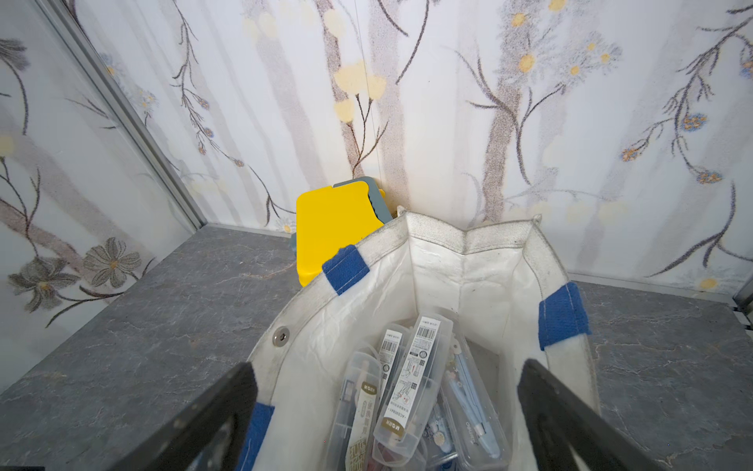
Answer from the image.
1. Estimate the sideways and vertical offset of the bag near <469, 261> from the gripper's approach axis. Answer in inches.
Right: 3.4 in and down: 2.3 in.
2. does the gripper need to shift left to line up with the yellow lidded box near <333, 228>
Yes.
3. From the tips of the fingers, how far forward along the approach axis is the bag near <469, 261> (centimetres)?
About 16.2 cm.
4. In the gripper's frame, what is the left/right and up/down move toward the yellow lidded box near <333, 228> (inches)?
Left: 3.2 in and down: 4.1 in.
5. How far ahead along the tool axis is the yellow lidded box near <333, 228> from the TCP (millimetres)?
About 321 mm.
